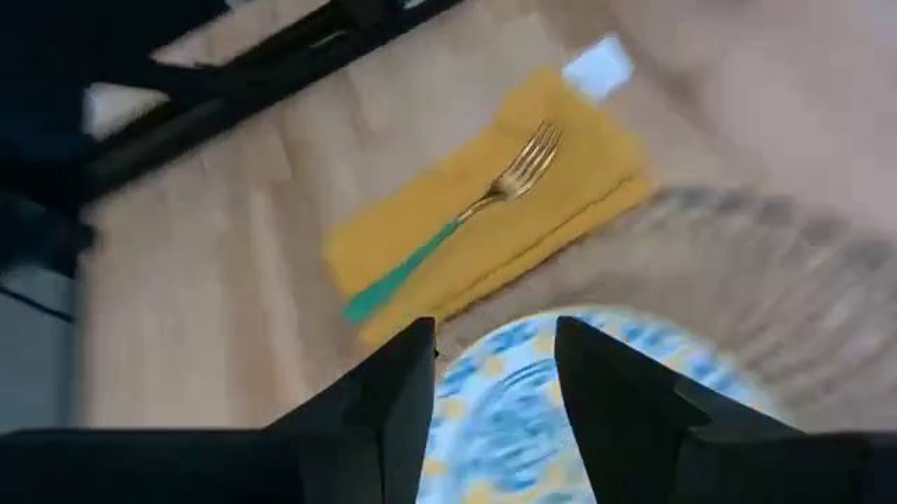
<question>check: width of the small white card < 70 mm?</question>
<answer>yes</answer>
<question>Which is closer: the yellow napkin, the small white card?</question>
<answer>the yellow napkin</answer>
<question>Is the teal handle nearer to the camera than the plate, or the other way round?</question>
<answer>the plate</answer>
